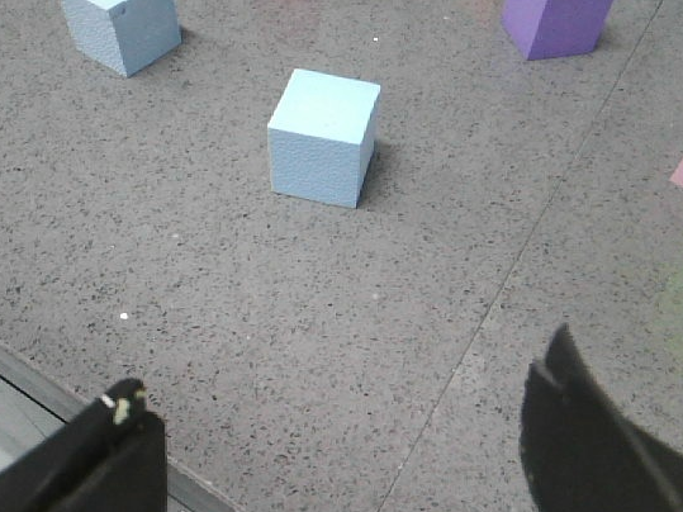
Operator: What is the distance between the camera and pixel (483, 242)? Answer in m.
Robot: Roughly 0.408 m.
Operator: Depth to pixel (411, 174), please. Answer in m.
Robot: Roughly 0.442 m.
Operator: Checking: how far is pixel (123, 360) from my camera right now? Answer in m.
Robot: Roughly 0.344 m.
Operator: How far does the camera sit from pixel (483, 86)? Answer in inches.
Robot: Roughly 19.9 in.
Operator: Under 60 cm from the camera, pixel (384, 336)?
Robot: Yes.
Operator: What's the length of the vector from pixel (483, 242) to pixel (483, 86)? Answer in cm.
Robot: Roughly 16.2 cm.
